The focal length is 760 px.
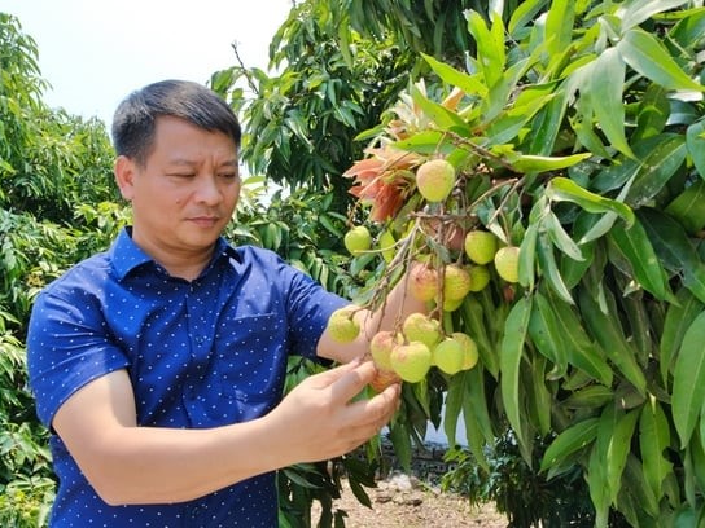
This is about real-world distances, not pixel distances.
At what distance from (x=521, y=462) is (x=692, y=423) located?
5.70 feet

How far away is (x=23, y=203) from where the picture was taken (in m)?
4.35

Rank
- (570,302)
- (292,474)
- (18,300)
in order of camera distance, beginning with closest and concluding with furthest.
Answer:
(570,302), (292,474), (18,300)

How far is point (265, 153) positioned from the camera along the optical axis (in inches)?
88.5

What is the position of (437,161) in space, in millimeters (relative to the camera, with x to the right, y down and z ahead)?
(81, -98, 728)

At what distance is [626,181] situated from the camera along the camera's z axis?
66cm

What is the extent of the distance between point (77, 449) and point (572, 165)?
0.66 metres

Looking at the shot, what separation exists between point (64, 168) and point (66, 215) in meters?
0.32

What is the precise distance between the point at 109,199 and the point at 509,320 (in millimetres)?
4421

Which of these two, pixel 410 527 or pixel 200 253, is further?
pixel 410 527

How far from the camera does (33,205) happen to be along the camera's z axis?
448cm

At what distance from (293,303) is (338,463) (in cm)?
52

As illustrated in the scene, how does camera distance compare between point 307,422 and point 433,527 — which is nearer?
point 307,422

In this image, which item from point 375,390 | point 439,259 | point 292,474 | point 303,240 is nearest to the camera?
point 439,259

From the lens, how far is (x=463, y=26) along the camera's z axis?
5.39 feet

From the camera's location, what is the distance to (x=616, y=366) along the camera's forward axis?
75 centimetres

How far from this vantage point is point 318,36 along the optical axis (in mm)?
2383

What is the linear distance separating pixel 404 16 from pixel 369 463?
94 cm

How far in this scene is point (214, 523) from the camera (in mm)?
1086

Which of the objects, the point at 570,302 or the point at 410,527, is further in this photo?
the point at 410,527

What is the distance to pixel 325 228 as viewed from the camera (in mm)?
2052

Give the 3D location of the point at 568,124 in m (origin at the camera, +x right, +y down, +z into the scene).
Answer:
(0.21, -0.14, 0.74)

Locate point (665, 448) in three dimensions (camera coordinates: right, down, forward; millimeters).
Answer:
(298, 176, 734)
